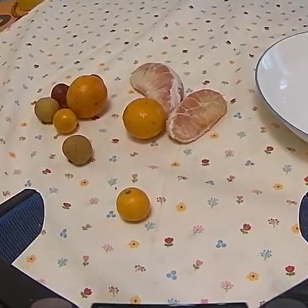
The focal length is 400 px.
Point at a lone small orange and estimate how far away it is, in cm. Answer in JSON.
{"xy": [132, 204], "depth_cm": 28.6}
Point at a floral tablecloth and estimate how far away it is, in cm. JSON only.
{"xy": [211, 24], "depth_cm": 55.4}
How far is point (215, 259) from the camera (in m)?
0.26
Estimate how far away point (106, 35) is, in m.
0.55
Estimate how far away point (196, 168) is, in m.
0.34
